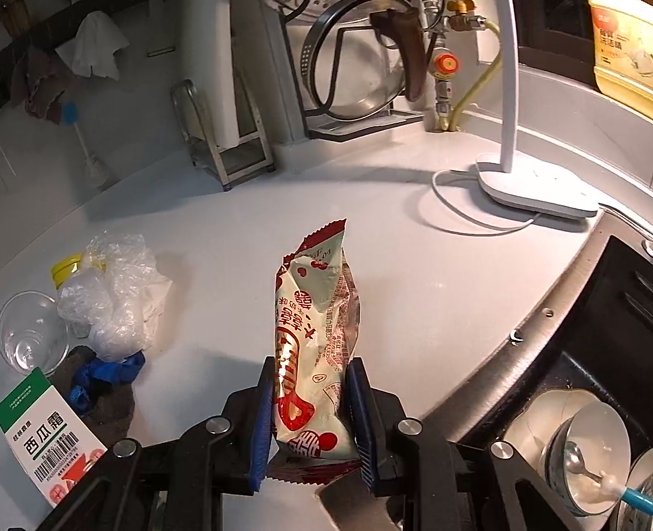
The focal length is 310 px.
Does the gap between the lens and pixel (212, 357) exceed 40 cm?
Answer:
no
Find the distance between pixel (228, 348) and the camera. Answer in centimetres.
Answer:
19.7 cm
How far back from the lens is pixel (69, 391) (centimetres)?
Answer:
14.8 cm
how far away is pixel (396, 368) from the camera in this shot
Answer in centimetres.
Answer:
16.8 cm
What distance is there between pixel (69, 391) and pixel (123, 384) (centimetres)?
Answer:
4.6 cm
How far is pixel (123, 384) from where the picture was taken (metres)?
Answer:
0.174 m
